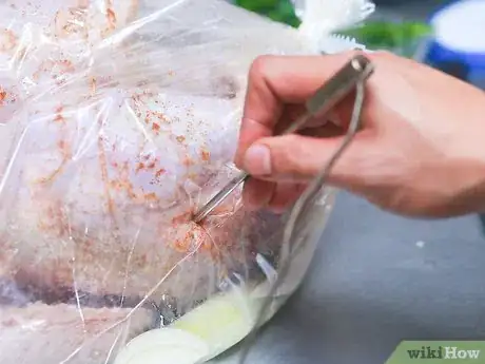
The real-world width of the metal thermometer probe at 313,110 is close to 0.7 centimeters.
